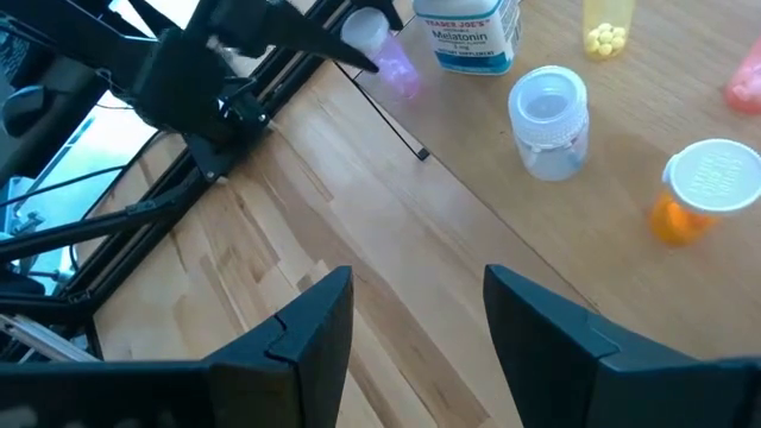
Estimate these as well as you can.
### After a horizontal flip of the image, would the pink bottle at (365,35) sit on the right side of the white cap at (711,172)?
yes

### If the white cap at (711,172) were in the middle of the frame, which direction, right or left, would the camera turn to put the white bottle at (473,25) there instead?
left

